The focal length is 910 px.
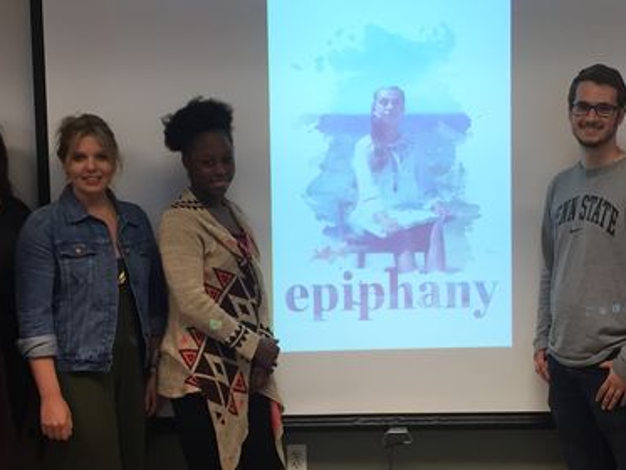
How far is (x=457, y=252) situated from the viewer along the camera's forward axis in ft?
9.62

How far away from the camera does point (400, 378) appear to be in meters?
2.97

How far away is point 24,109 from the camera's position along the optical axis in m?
3.06

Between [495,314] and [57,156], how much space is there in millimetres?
1460

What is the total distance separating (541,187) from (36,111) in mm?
1637

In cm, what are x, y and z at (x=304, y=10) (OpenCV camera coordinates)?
(-2, -71, 292)

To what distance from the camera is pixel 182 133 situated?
2.72m

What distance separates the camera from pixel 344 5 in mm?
2915

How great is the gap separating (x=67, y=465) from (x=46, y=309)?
17.6 inches

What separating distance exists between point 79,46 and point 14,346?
959 millimetres

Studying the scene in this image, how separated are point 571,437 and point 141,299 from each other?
4.44ft

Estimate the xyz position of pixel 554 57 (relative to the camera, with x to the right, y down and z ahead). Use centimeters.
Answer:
(78, -57, 290)

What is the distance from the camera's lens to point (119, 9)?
9.68 feet

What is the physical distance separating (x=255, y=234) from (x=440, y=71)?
0.79 m

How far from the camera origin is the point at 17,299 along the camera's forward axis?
8.49 feet

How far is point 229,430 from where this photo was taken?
2647 millimetres

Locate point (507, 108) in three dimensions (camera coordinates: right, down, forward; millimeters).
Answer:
(631, -410, 2915)

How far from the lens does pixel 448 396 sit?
2.97m
